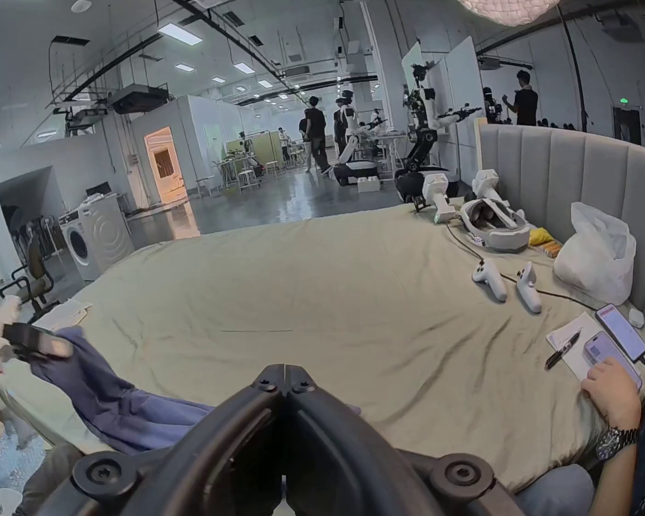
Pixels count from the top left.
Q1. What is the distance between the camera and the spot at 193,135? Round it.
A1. 619cm

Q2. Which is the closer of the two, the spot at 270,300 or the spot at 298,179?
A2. The spot at 270,300

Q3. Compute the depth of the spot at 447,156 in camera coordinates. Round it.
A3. 360cm

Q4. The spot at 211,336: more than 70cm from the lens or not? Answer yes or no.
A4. No

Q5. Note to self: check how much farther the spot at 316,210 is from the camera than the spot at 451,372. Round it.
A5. 289cm

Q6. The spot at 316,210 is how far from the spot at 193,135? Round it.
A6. 539cm

